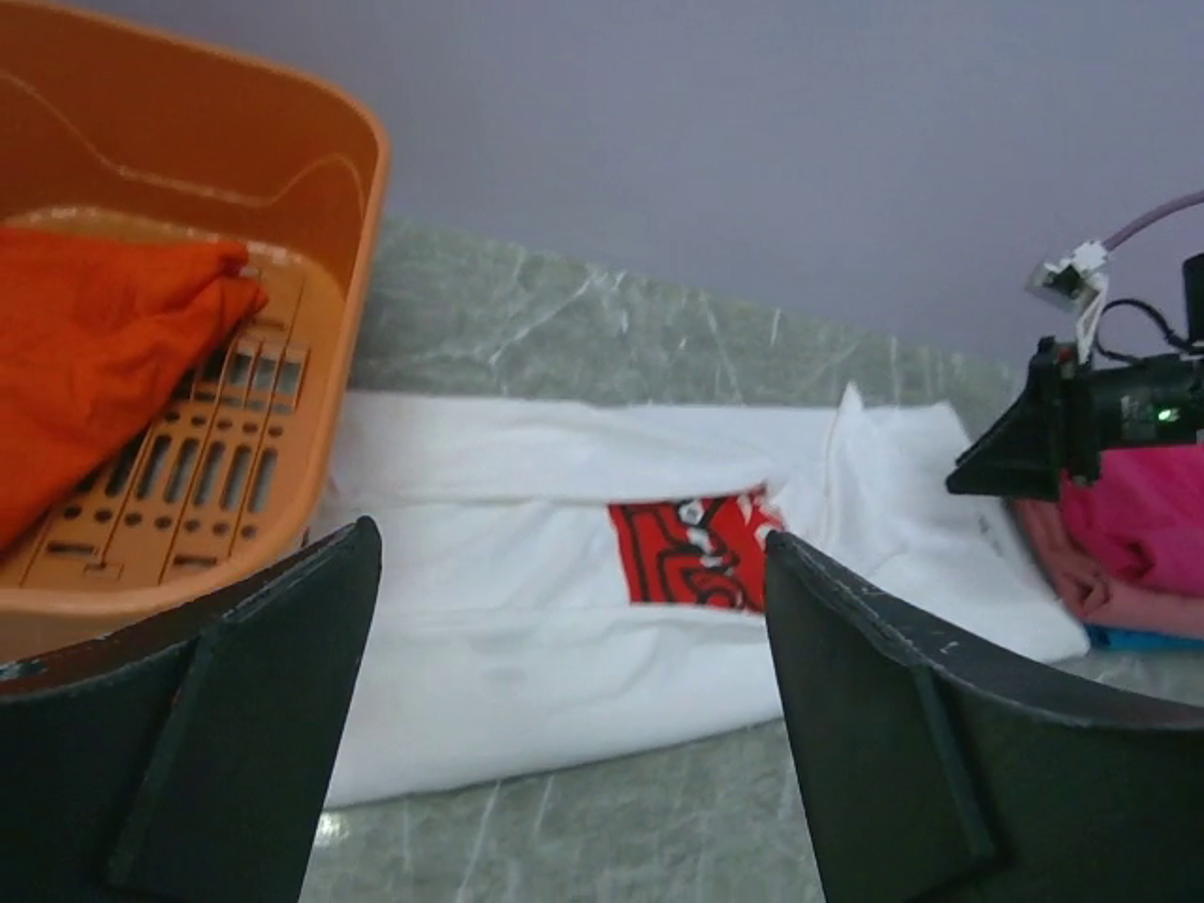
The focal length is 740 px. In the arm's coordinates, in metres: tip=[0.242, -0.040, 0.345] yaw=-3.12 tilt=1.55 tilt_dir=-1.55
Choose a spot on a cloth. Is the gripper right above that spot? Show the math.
Cloth: at (106, 320)
Going straight down, the gripper lands at: (380, 846)
Error right in the picture ≈ -0.227 m
Error up in the picture ≈ 0.262 m
Picture right, in the arm's axes = (cos(yaw), sin(yaw)) = (cos(-3.12), sin(-3.12)) = (-1.000, -0.022)
Picture up, in the arm's axes = (-sin(yaw), cos(yaw)) = (0.022, -1.000)
Move = error right × picture right + error up × picture up = -0.227 × (-1.000, -0.022) + 0.262 × (0.022, -1.000) = (0.233, -0.257) m
New position = tip + move = (0.242, -0.040) + (0.233, -0.257) = (0.475, -0.297) m
Distance to move = √(0.233² + (-0.257)²) = 0.347 m
Lined up (within 0.02 m)? 0.347 ≥ 0.02, so no
